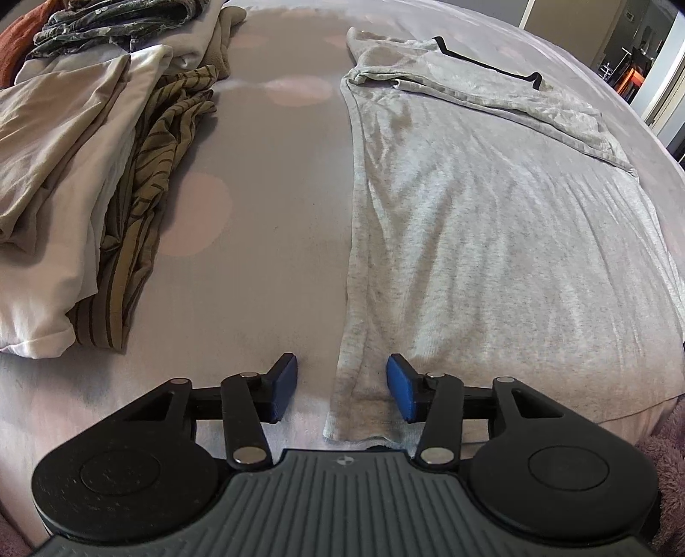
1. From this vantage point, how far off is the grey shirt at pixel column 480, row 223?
approx. 22.1 centimetres
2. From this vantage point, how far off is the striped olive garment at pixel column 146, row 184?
approx. 17.9 centimetres
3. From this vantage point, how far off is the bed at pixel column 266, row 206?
approx. 20.8 centimetres
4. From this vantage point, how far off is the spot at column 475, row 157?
approx. 26.0 centimetres
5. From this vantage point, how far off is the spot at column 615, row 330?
approx. 19.5 centimetres
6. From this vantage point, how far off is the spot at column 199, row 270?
approx. 18.1 centimetres
